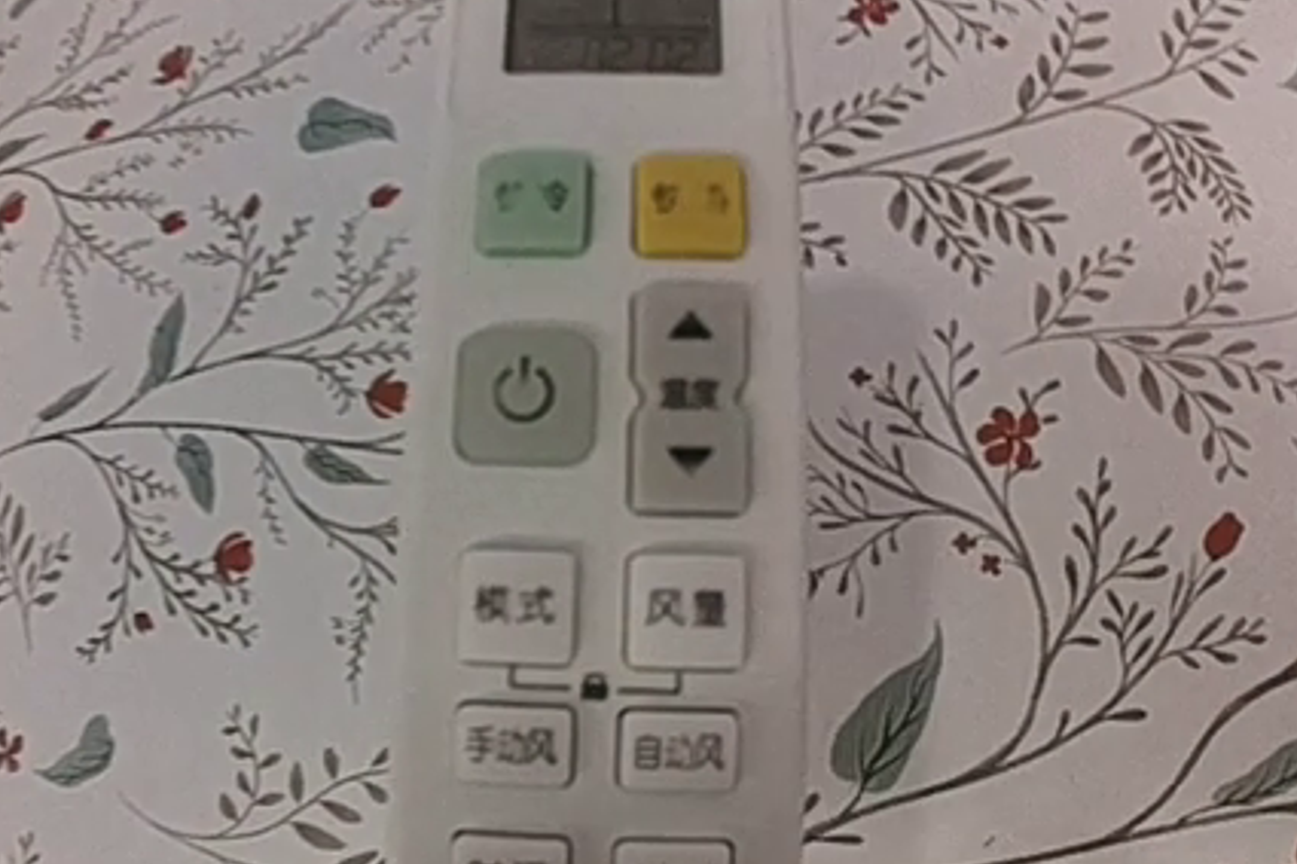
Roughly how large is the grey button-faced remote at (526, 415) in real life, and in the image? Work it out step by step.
Physical size ≈ 1.2 cm
Endpoints: (526, 325), (526, 465)
Size in pixels = 465 − 325 = 140 px
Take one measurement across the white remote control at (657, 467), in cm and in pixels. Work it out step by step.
Physical size ≈ 3.3 cm
Endpoints: (411, 459), (801, 473)
Size in pixels = √((801 − 411)² + (473 − 459)²) = 390 px
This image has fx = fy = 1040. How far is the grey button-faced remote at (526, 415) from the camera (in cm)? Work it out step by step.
Distance = focal length × physical size ÷ size in pixels = 1040 × 1.2 ÷ 140 = 8.9 cm
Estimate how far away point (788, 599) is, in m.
0.083
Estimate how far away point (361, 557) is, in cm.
22.5
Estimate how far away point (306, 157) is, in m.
0.272
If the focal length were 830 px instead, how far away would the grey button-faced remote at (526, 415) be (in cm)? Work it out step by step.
Distance = focal length × physical size ÷ size in pixels = 830 × 1.2 ÷ 140 = 7.1 cm
